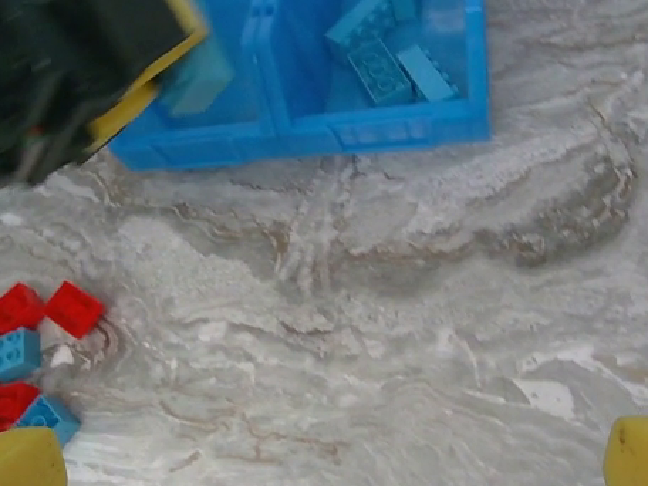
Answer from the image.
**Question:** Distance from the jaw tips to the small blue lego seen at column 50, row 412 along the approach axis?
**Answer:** 24.0 centimetres

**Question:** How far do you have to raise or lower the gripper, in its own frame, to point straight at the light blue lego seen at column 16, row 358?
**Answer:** Down by 19.6 centimetres

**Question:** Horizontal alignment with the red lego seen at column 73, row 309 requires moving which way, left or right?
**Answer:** Left

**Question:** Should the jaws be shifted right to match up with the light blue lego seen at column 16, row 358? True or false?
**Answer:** False

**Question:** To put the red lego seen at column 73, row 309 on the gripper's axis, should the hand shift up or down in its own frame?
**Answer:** Down

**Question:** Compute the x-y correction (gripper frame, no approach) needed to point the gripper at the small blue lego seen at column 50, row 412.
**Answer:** Left by 20.3 centimetres and down by 21.3 centimetres

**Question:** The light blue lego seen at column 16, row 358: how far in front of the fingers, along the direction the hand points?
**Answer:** 28.1 centimetres

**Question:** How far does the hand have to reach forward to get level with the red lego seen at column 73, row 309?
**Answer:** 30.2 centimetres

